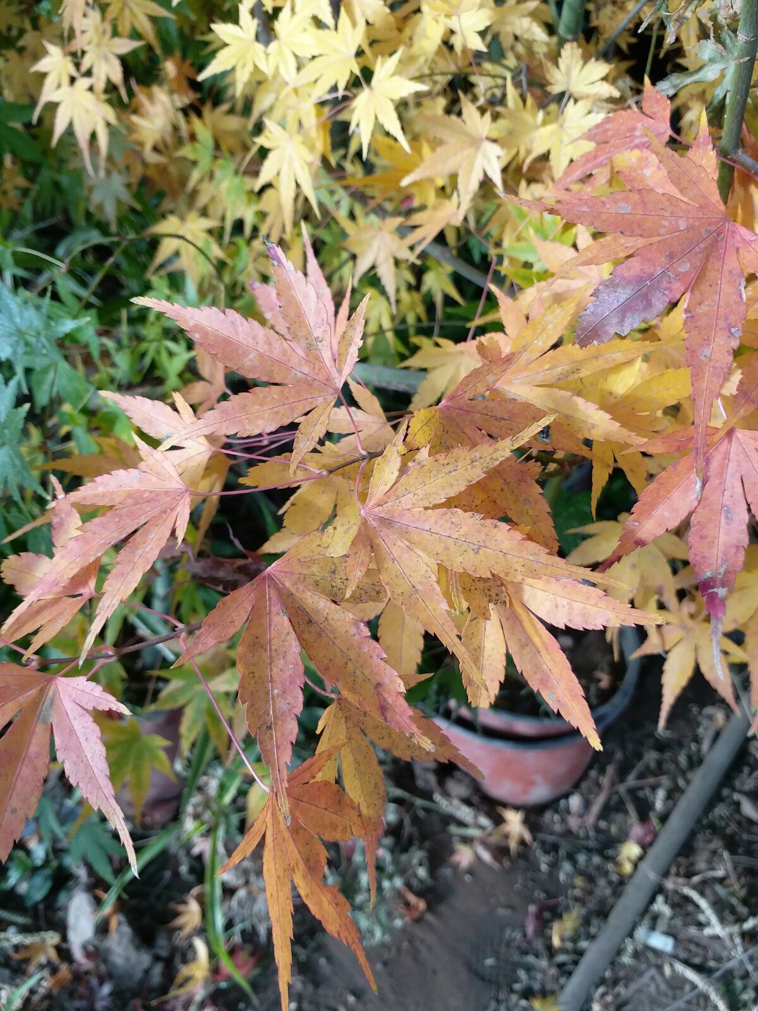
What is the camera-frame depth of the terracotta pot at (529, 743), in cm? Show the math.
Edge pixels: (442, 731), (638, 637)
Actual size across the line of sight ≈ 15.1 cm
Size in the image = √((638 - 442)² + (731 - 637)²) = 217 px
Focal length ≈ 770 px
Depth = focal length × actual size / size in the image = 770 × 15.1 / 217 = 53.6 cm
